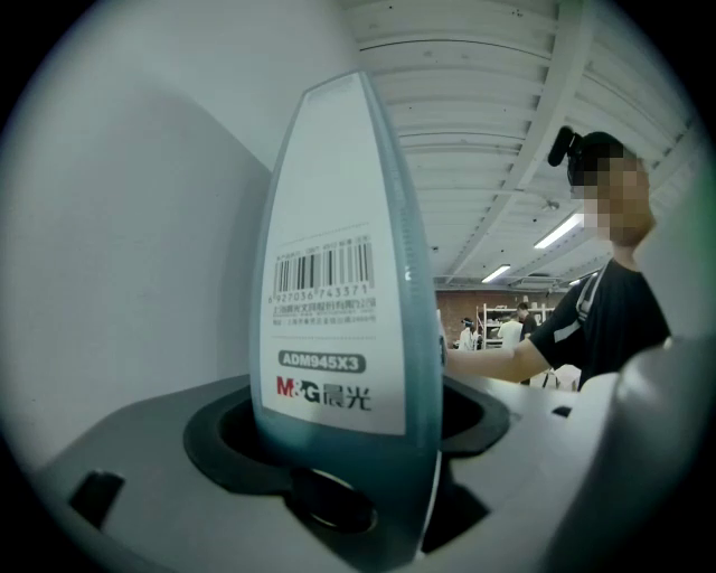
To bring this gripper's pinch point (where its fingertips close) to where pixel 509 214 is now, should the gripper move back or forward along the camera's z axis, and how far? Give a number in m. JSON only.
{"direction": "forward", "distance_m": 1.629}

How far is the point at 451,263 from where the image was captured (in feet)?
13.12

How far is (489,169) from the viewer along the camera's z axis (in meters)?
1.27

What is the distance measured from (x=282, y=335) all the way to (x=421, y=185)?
7.123 feet

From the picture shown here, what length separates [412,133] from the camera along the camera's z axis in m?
1.11

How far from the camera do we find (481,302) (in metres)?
4.30

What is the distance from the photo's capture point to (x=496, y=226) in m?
1.95

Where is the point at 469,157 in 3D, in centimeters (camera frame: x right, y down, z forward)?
(106.5, -123.1, 120.4)

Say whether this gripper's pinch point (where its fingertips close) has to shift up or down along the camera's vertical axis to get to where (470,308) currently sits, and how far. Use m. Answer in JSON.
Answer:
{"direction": "down", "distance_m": 0.594}

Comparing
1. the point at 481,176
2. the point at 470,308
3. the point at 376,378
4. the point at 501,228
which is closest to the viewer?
the point at 376,378

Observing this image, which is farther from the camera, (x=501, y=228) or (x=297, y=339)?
(x=501, y=228)

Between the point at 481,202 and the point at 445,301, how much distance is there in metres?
3.23

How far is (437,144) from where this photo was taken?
1.17m

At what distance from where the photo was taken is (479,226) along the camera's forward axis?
89.58 inches

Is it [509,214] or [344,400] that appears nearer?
[344,400]

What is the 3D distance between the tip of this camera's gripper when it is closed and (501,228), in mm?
3137

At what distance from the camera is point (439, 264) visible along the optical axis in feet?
13.71

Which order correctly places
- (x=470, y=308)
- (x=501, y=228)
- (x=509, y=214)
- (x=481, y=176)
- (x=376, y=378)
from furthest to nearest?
(x=470, y=308) → (x=501, y=228) → (x=509, y=214) → (x=481, y=176) → (x=376, y=378)

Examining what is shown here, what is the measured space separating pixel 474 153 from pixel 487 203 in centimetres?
86.3

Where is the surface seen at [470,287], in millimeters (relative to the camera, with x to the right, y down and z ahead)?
(3223, 35, 4313)

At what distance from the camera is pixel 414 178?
1.63 m

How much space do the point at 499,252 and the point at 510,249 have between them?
0.24 m

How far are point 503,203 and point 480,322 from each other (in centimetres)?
379.5

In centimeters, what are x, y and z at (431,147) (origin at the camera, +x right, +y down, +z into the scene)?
(66.8, -126.3, 120.7)

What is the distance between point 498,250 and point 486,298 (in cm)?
215.5

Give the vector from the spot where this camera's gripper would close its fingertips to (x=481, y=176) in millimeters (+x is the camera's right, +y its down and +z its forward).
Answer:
(1321, -1233, 1273)

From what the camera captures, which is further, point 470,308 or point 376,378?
point 470,308
